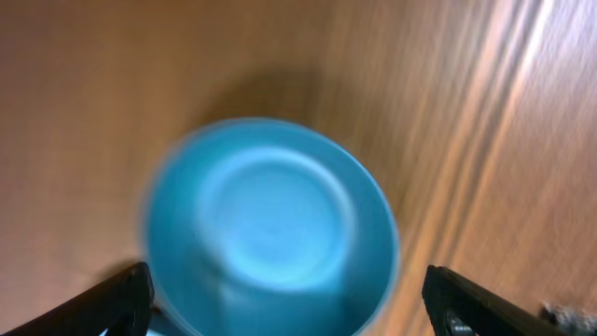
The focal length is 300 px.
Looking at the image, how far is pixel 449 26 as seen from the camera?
221 millimetres

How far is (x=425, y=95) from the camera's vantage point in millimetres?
233

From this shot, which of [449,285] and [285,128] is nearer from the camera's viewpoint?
[449,285]

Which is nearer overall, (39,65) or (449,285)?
(449,285)

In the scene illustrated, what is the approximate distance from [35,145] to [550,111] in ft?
1.462

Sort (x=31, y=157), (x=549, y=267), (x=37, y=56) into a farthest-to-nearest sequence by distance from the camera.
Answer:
(x=31, y=157)
(x=37, y=56)
(x=549, y=267)

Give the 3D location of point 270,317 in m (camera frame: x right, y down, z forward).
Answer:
(-0.021, 0.125, 0.250)

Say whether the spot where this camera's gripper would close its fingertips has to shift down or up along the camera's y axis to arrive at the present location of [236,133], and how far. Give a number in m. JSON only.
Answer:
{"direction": "up", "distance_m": 0.061}

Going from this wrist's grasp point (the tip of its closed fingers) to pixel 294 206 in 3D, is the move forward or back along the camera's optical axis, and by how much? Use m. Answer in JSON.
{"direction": "forward", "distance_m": 0.159}

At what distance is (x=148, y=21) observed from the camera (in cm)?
25.0

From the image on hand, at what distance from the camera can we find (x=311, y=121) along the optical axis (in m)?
0.249

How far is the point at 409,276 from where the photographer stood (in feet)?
0.870

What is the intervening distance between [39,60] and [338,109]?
27.1 centimetres

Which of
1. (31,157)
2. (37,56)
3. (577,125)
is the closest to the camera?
(577,125)

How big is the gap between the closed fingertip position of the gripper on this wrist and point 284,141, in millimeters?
154

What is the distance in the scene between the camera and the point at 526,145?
9.08 inches

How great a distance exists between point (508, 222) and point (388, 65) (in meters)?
0.160

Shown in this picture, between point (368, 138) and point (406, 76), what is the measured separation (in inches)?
2.17

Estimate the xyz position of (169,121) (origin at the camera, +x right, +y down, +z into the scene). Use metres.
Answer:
(-0.111, -0.040, 0.265)

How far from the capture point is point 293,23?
23.5cm

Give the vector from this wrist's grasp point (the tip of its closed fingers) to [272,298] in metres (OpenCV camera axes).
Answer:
(-0.019, 0.078, 0.164)

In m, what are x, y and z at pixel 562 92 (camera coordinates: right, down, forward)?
(0.196, -0.054, 0.220)

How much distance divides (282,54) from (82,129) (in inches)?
7.80

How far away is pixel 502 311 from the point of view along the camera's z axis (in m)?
0.065

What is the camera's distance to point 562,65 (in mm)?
217

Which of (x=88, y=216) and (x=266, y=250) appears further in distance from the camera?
(x=88, y=216)

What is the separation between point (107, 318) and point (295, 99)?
202mm
